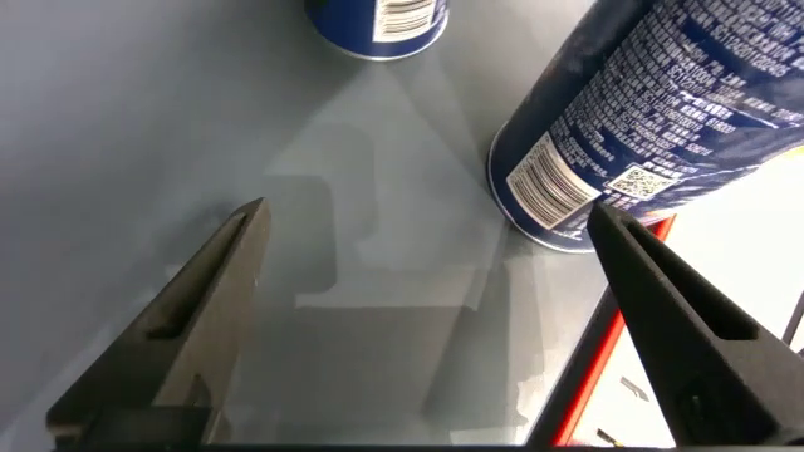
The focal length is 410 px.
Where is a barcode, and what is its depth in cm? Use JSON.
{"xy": [550, 192], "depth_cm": 13.4}
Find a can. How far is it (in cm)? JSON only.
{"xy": [381, 30], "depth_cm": 16.7}
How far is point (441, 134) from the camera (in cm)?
17.1
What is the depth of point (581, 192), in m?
0.125
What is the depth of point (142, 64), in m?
0.169
